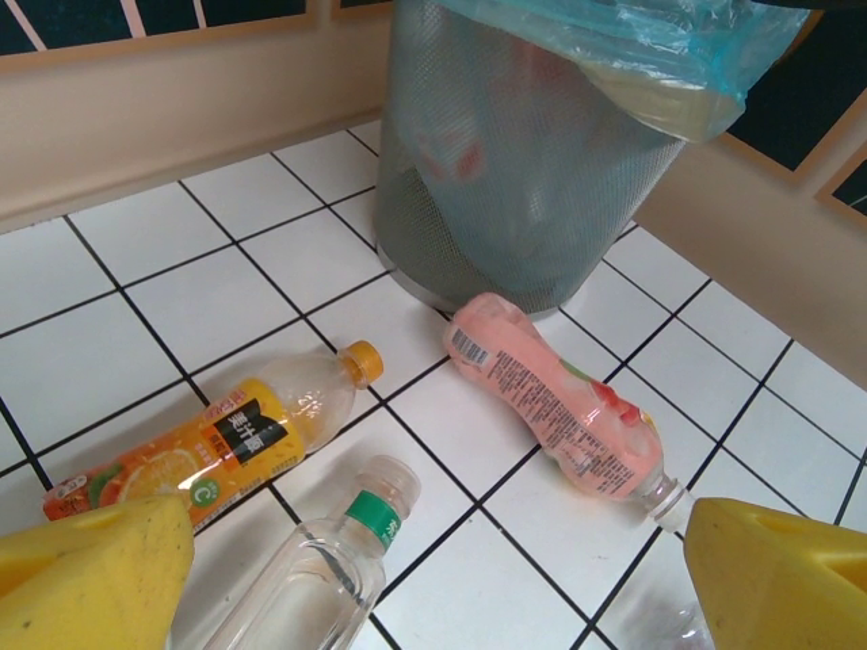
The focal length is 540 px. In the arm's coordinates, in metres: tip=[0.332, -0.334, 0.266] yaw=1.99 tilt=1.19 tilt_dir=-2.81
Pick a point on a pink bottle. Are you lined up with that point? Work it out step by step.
Pink bottle: pixel (603, 443)
Going straight down, the gripper lands: below the image
Error right in the image ≈ 0.156 m
Error up in the image ≈ 0.139 m
Image right, in the arm's axes = (cos(yaw), sin(yaw)) = (cos(1.99), sin(1.99)) = (-0.407, 0.913)
Image up, in the arm's axes = (-sin(yaw), cos(yaw)) = (-0.913, -0.407)
Move = error right × image right + error up × image up = 0.156 × (-0.407, 0.913) + 0.139 × (-0.913, -0.407) = (-0.190, 0.086) m
New position = tip + move = (0.332, -0.334) + (-0.190, 0.086) = (0.142, -0.248) m
Length of the move = √((-0.190)² + 0.086²) = 0.209 m
Lined up (within 0.02 m)? 0.209 ≥ 0.02, so no
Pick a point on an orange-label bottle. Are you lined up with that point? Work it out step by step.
Orange-label bottle: pixel (218, 457)
Going straight down, the gripper lands: below the image
Error right in the image ≈ -0.077 m
Error up in the image ≈ 0.103 m
Image right, in the arm's axes = (cos(yaw), sin(yaw)) = (cos(1.99), sin(1.99)) = (-0.407, 0.913)
Image up, in the arm's axes = (-sin(yaw), cos(yaw)) = (-0.913, -0.407)
Move = error right × image right + error up × image up = -0.077 × (-0.407, 0.913) + 0.103 × (-0.913, -0.407) = (-0.063, -0.112) m
New position = tip + move = (0.332, -0.334) + (-0.063, -0.112) = (0.269, -0.446) m
Length of the move = √((-0.063)² + (-0.112)²) = 0.129 m
Lined up (within 0.02 m)? 0.129 ≥ 0.02, so no
